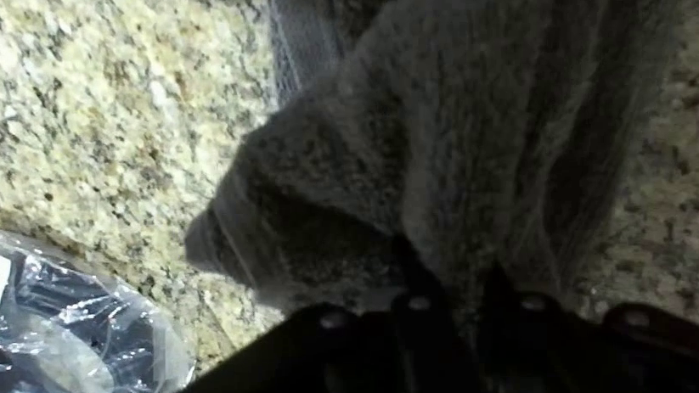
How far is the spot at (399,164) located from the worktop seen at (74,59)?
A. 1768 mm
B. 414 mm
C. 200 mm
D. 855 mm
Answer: C
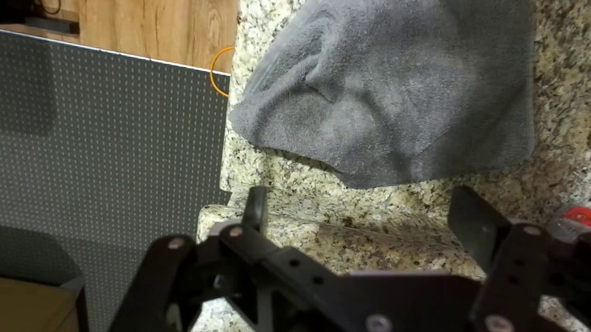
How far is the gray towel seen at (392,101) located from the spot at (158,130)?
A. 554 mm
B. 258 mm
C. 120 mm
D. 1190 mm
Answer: D
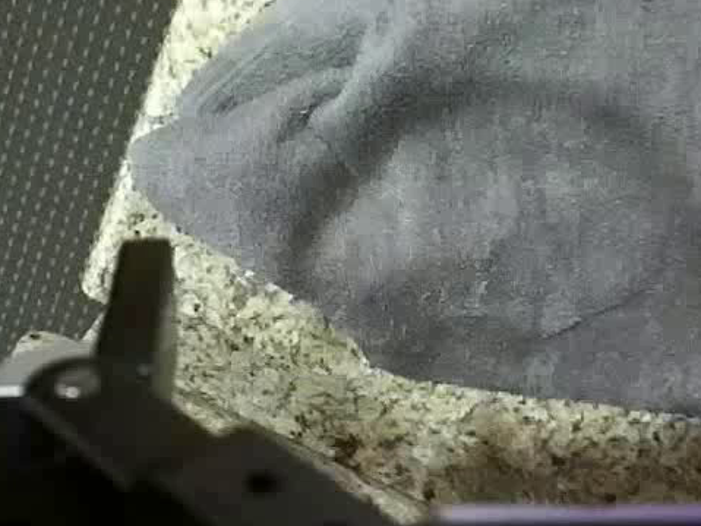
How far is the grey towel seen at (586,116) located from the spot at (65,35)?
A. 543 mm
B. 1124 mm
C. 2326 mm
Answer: B
